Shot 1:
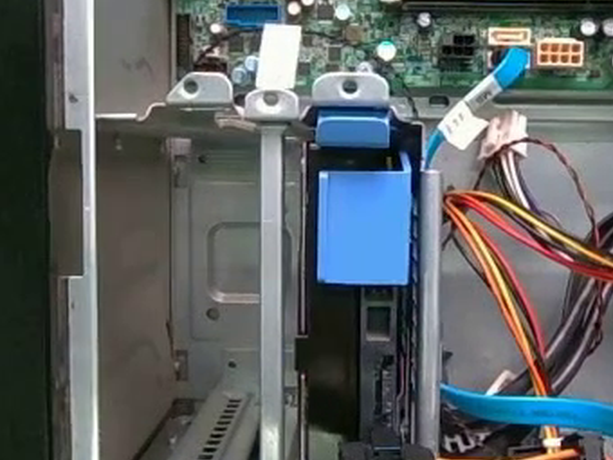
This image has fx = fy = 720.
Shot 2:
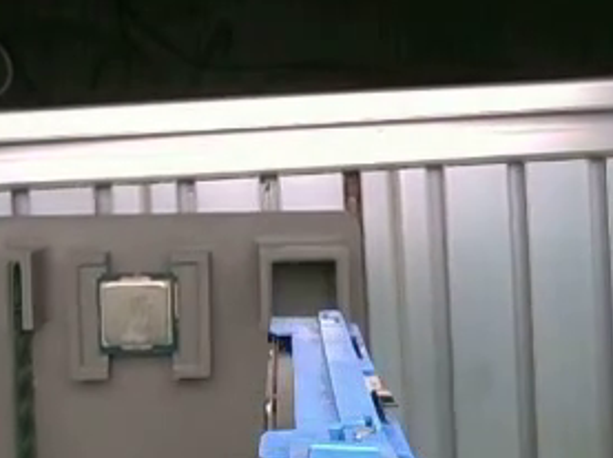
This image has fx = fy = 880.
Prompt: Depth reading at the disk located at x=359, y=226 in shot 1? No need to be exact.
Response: 16 centimetres from the camera.

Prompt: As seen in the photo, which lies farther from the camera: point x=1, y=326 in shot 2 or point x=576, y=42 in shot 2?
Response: Point x=576, y=42 in shot 2.

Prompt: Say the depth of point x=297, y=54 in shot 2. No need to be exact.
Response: Its depth is about 125 centimetres.

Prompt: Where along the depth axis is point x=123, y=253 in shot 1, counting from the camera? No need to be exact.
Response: 25 centimetres from the camera.

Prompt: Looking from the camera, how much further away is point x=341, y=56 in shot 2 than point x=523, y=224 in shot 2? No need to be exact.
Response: The gap is 82 centimetres.

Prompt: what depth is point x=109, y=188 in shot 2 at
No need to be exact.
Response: Around 42 centimetres.

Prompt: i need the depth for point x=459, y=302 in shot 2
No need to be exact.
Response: Depth: 43 centimetres.

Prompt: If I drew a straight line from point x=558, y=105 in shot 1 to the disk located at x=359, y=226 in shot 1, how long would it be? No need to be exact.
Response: approx 18 centimetres

